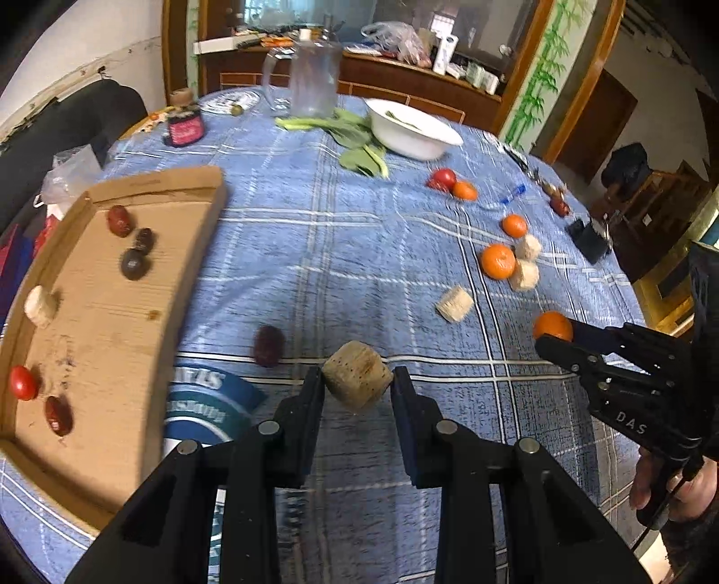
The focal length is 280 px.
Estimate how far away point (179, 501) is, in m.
0.042
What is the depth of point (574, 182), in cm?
288.0
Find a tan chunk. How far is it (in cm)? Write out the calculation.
Position in the image: (357, 381)
Edges: (335, 352), (378, 399)
Apparent size = √((378 − 335)² + (399 − 352)²) = 64 px
Real size ≈ 2.6 cm
Distance from the camera = focal length × real size / apparent size = 280 × 2.6 / 64 = 11.4 cm
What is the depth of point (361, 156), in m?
0.328
